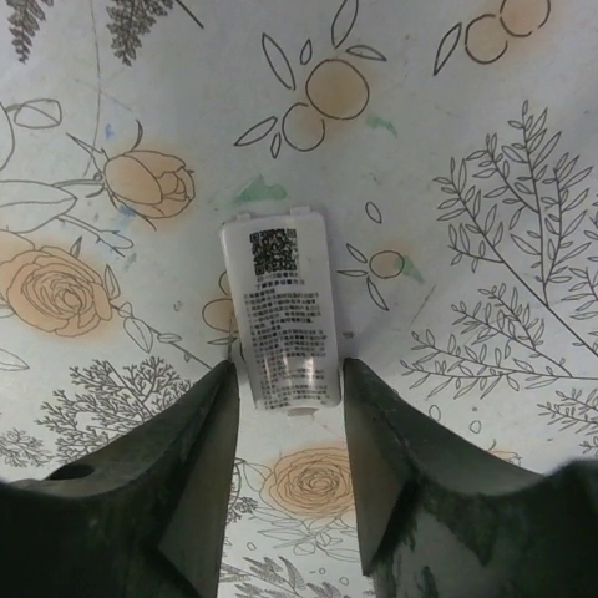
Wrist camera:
What does the QR code measure across? 1.0 cm
